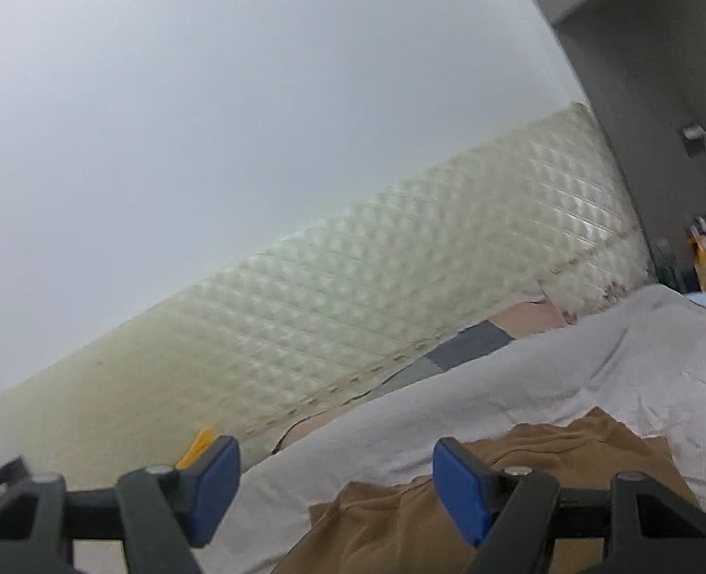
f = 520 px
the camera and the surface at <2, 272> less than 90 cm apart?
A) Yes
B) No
B
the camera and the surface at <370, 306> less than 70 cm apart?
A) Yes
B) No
B
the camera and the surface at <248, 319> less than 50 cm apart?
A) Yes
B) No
B
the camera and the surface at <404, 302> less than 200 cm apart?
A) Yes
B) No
A
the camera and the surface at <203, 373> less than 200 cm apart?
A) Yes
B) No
A
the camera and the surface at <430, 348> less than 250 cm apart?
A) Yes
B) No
A
